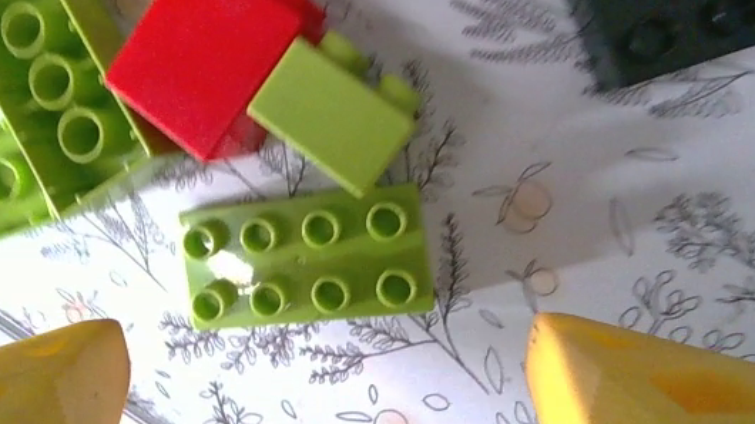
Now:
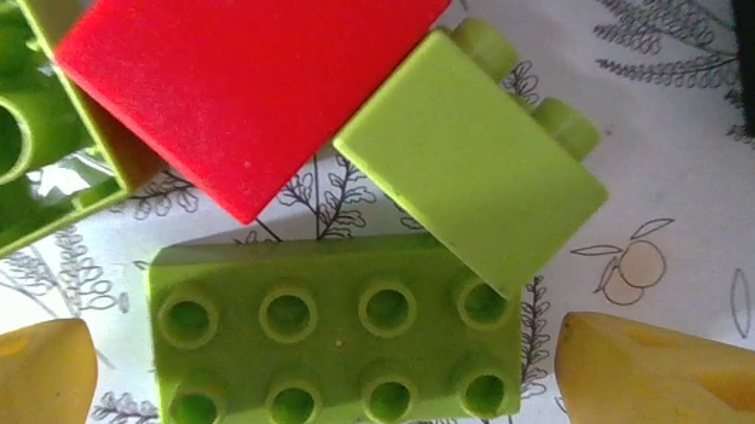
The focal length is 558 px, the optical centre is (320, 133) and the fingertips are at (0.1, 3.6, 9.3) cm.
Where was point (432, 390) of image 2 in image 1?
[360, 289]
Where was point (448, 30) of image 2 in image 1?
[316, 40]
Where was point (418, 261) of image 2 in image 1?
[340, 197]
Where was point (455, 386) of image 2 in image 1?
[375, 285]
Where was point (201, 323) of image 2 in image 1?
[206, 246]
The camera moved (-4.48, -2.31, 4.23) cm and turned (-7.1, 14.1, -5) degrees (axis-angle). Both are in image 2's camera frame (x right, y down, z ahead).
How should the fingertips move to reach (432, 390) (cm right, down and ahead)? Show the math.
Same point in image 1: (360, 289)
Lens distortion: small
Corrected for the turn = (360, 289) rotated by (7.1, -14.1, 5) degrees = (212, 215)
Parallax in x = 212 − 432 = -220 px
Pixels from centre = 212 − 320 = -108 px
Depth = (focal length × move right − pixels from centre × move ahead) / parallax = (558 × (-4.48) − (-108) × 4.23) / (-220) = (-2499.84 − (-456.84)) / (-220) = -2043 / (-220) = 9.3 cm
Right of the camera = (x − centre x) × depth / focal length = (432 − 320) × 9.3 / 558 = 1.9 cm
Down from the camera = (y − centre y) × depth / focal length = (390 − 133) × 9.3 / 558 = 4.3 cm
From the fingertips = (right, down, depth) − fingertips = (1.9, 4.3, 9.3) − (0.1, 3.6, 9.3) = (1.8, 0.7, 0.0) cm
Between the fingers? yes
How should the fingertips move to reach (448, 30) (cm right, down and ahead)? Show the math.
Same point in image 1: (316, 40)
Lens distortion: small
Corrected for the turn = (316, 40) rotated by (7.1, -14.1, 5) degrees = (185, -44)
Parallax in x = 185 − 448 = -263 px
Pixels from centre = 185 − 320 = -135 px
Depth = (focal length × move right − pixels from centre × move ahead) / parallax = (558 × (-4.48) − (-135) × 4.23) / (-263) = (-2499.84 − (-571.05)) / (-263) = -1928.79 / (-263) = 7.3 cm
Right of the camera = (x − centre x) × depth / focal length = (448 − 320) × 7.3 / 558 = 1.7 cm
Down from the camera = (y − centre y) × depth / focal length = (30 − 133) × 7.3 / 558 = -1.3 cm
From the fingertips = (right, down, depth) − fingertips = (1.7, -1.3, 7.3) − (0.1, 3.6, 9.3) = (1.6, -4.9, -2.0) cm
Between the fingers? no
